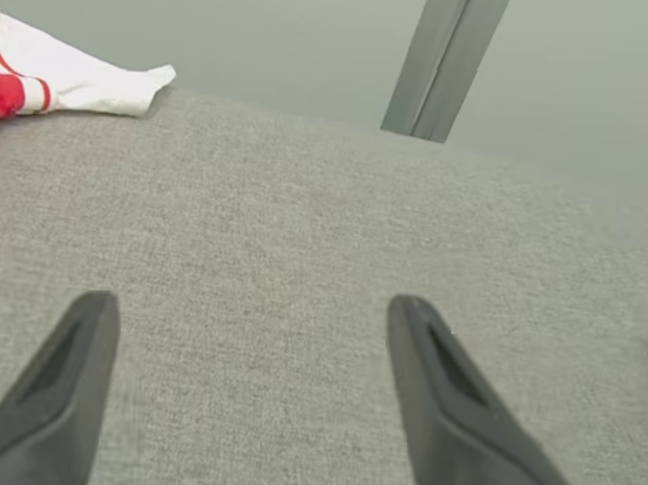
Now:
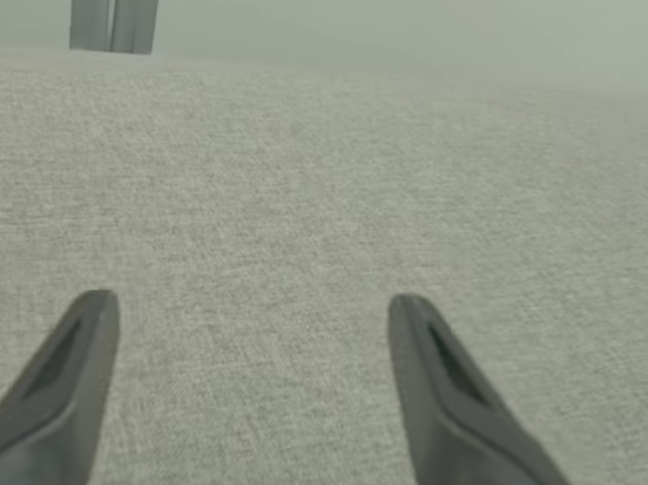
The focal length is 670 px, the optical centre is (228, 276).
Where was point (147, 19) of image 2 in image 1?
[450, 116]
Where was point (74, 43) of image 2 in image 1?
[385, 125]
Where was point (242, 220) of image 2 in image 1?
[574, 281]
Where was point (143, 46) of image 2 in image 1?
[441, 136]
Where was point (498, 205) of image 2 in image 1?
out of view
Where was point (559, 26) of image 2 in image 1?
out of view
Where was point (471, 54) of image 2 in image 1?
out of view
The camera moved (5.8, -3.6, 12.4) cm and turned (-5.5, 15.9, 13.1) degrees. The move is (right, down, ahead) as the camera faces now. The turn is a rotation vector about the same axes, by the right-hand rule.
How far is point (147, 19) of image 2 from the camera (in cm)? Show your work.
Match in image 1: (450, 116)
Lens distortion: small
Without the rotation = (450, 116) rotated by (5.5, -15.9, -13.1) degrees = (213, 30)
Disparity in x = 213 - 147 = 66 px
Pixels from centre = 213 - 228 = -15 px
Depth = (focal length · move right - pixels from centre · move ahead) / disparity = (670 · 5.8 - (-15) · 12.4) / 66 = (3886 - (-186)) / 66 = 4072 / 66 = 61.7 cm
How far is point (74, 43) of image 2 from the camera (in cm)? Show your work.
Match in image 1: (385, 125)
Lens distortion: small
Without the rotation = (385, 125) rotated by (5.5, -15.9, -13.1) degrees = (154, 48)
Disparity in x = 154 - 74 = 80 px
Pixels from centre = 154 - 228 = -74 px
Depth = (focal length · move right - pixels from centre · move ahead) / disparity = (670 · 5.8 - (-74) · 12.4) / 80 = (3886 - (-917.6)) / 80 = 4803.6 / 80 = 60.0 cm
